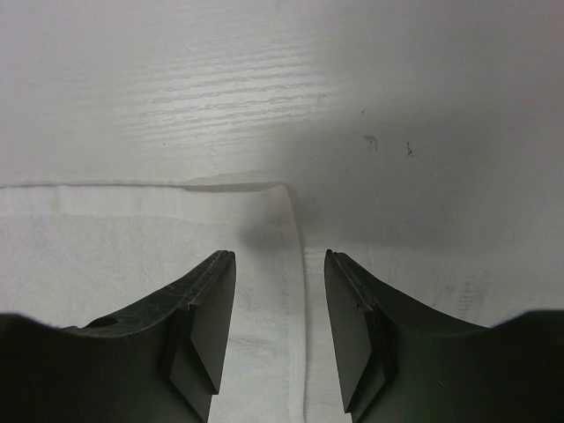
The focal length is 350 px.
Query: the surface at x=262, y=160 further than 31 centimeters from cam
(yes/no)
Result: No.
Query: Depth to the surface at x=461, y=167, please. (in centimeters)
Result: 14.3
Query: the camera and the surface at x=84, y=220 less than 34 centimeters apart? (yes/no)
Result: Yes.
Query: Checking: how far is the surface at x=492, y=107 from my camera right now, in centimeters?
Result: 13.3
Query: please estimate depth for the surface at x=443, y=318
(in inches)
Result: 2.9
